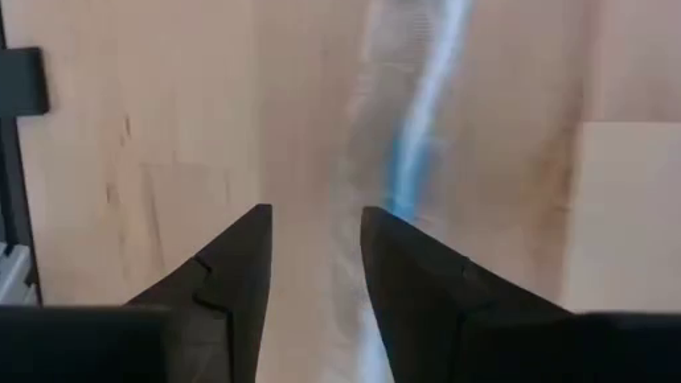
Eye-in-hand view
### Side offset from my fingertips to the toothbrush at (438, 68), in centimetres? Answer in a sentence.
Relative to the jaws, the side-to-side position of the toothbrush at (438, 68) is 3.2 centimetres to the right.

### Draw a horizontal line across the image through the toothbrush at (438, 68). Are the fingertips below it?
Yes.

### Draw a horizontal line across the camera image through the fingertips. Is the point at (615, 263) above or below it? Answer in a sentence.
In the camera image, the point at (615, 263) is below the fingertips.

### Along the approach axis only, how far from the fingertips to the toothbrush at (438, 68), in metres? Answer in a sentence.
Counting only the direction the gripper points, the toothbrush at (438, 68) is ahead of the jaw tips by 0.022 metres.

